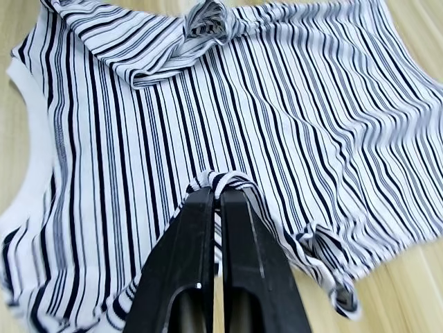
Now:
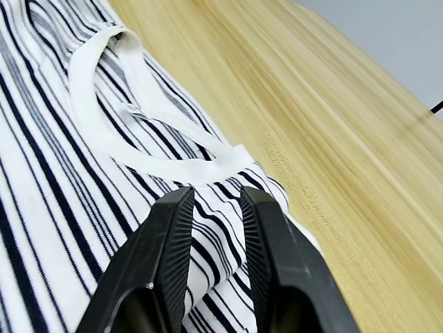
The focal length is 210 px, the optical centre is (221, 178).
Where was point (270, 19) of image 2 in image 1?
out of view
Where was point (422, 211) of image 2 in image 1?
out of view
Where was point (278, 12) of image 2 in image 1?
out of view
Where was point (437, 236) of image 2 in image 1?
out of view
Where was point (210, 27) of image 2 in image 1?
out of view
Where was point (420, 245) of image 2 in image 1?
out of view
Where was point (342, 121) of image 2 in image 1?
out of view
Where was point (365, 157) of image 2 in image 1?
out of view
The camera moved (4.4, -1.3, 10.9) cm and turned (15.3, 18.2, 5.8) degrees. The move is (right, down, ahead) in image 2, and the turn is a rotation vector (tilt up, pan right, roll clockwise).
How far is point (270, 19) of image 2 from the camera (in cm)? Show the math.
In image 1: out of view, so can't triangulate
Depth by eye ≈ 44.2 cm
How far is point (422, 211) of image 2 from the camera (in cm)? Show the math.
In image 1: out of view, so can't triangulate
Depth by eye ≈ 23.2 cm
